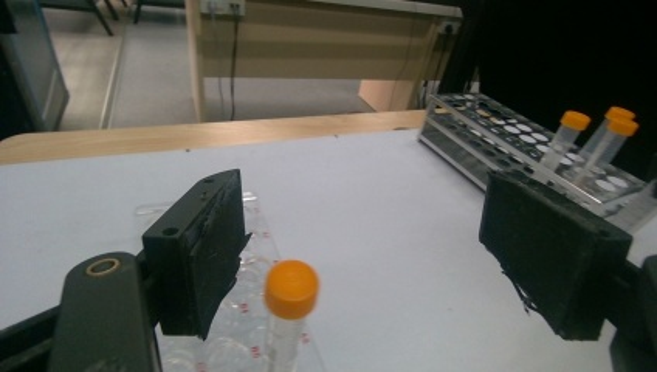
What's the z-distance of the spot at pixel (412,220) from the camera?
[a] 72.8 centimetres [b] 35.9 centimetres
[b] 35.9 centimetres
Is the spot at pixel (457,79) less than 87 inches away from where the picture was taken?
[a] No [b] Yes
[b] Yes
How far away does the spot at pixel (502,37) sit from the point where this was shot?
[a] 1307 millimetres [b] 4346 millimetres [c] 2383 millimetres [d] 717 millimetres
[a] 1307 millimetres
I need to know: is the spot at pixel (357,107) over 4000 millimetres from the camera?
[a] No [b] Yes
[a] No
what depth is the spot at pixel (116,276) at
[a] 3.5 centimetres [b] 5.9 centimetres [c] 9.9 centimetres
[b] 5.9 centimetres
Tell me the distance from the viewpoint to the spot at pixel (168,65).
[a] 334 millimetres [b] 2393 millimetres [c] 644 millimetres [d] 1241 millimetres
[b] 2393 millimetres
